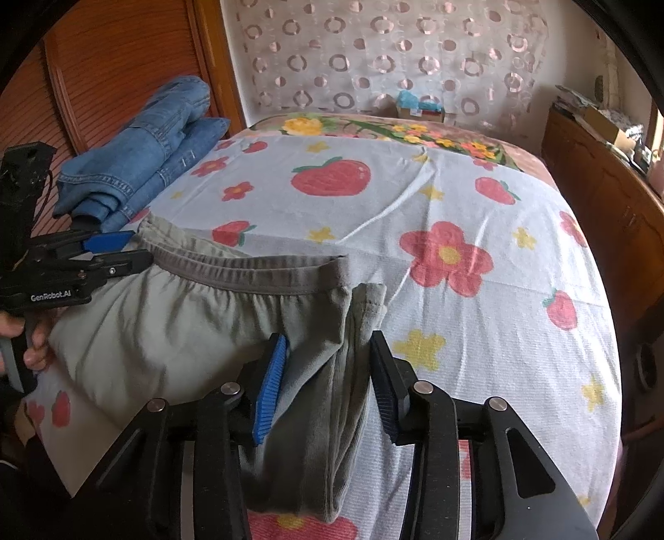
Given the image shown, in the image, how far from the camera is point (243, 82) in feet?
5.300

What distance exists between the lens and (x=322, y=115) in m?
1.129

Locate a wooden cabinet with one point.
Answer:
(601, 199)

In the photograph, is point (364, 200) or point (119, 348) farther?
point (364, 200)

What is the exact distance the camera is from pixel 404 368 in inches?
3.39

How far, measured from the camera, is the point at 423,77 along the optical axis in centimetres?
128.2

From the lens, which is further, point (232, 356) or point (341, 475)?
point (232, 356)

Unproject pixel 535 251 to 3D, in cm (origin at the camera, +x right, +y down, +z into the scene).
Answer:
(16.8, -2.0, 15.3)

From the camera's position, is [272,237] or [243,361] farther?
[272,237]

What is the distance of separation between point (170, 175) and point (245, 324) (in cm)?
26.4

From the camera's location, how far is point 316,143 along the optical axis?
0.294m

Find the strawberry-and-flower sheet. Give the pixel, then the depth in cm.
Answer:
(456, 199), 19.8 cm

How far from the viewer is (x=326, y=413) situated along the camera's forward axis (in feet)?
0.310

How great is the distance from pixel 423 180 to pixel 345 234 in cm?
10.9

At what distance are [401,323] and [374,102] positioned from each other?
1945mm

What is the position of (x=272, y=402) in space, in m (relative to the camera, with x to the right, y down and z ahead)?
(-0.019, 0.046, 0.083)

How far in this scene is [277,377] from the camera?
97 millimetres

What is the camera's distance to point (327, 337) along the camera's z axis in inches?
4.42

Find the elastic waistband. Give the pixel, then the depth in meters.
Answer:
(248, 272), 0.138 meters

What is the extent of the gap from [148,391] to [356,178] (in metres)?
0.233
